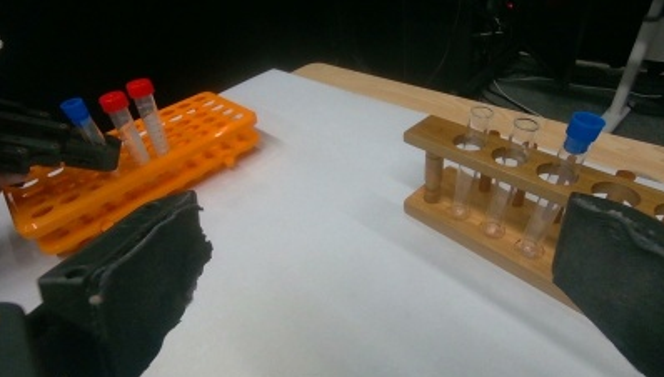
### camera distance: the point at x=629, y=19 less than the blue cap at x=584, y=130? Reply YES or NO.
NO.

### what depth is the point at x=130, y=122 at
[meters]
0.338 m.

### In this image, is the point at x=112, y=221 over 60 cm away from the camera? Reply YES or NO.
NO.

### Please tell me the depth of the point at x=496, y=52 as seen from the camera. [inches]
70.1 in.

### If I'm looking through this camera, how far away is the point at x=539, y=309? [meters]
0.239 m.

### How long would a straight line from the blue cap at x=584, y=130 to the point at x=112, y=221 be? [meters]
0.384 m.

